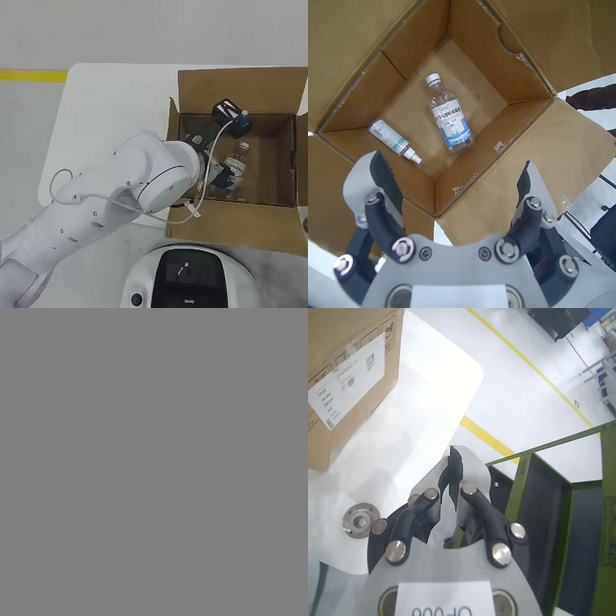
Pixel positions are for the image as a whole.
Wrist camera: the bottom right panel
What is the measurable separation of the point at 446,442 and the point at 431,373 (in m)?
0.189

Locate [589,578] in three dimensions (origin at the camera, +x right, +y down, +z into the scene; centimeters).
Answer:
(48.1, 43.8, 51.4)

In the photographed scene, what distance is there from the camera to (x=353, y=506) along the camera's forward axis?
8.48 inches

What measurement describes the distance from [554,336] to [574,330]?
156.3cm

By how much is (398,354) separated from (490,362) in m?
1.573

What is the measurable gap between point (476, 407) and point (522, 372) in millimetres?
1005

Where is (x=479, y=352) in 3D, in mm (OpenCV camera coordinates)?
(183, -1157, 1436)

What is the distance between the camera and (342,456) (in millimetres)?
227

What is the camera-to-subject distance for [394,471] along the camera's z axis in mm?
260

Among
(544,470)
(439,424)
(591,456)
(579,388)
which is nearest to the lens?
(439,424)

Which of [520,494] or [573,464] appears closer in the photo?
[520,494]

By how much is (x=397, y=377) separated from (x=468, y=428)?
2.821 ft

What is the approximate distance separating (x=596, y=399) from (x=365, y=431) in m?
4.000

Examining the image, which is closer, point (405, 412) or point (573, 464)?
point (405, 412)

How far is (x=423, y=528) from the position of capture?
8.1 centimetres

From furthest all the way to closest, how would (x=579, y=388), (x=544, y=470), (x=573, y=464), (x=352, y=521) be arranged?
(x=579, y=388) → (x=573, y=464) → (x=544, y=470) → (x=352, y=521)

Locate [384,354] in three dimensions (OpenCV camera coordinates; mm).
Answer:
(-116, -160, 189)

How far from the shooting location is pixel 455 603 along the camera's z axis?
0.048 meters

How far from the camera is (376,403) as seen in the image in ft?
0.849

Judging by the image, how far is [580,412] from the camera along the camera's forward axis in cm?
223.7

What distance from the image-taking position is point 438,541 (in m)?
0.863

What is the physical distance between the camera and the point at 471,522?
84 mm
